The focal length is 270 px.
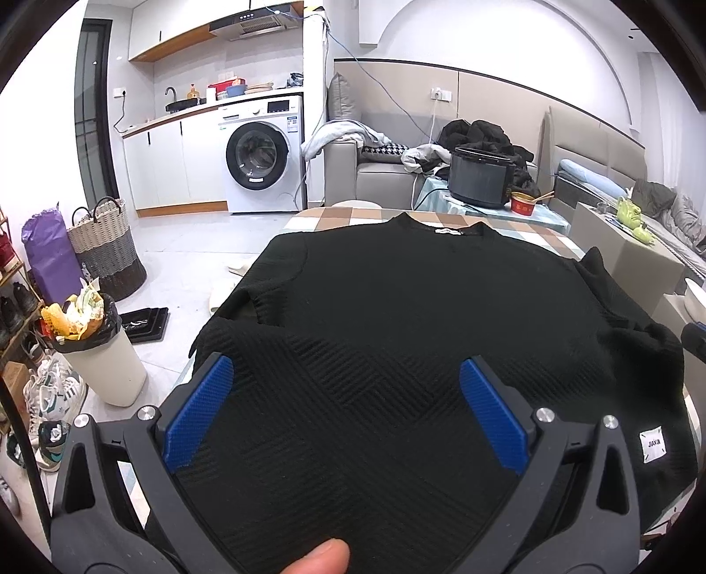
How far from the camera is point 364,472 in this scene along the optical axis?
177 mm

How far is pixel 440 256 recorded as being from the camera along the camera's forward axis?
1.499ft

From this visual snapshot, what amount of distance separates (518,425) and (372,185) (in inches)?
69.84

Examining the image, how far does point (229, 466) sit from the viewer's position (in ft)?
0.56

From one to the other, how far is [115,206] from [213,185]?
120.4 centimetres

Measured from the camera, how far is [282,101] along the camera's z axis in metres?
1.67

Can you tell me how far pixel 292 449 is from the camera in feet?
0.63

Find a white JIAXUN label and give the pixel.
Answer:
(652, 445)

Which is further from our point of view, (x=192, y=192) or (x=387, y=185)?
(x=192, y=192)

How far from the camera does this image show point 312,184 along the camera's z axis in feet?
6.70

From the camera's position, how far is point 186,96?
2066mm

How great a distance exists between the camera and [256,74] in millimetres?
2045

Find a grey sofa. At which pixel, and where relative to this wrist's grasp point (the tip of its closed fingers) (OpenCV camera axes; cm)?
(384, 177), offset (25.7, -69.9, 153.2)

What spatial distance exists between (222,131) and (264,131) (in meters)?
0.41

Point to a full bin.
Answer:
(102,353)

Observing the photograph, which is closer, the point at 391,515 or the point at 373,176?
the point at 391,515

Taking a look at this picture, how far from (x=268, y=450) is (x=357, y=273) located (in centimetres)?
27.7

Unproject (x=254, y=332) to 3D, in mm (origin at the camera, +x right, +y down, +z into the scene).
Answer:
(-92, 52, 269)

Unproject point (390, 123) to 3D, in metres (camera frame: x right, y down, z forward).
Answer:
(0.406, -1.392, 2.133)

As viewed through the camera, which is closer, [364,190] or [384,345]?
[384,345]
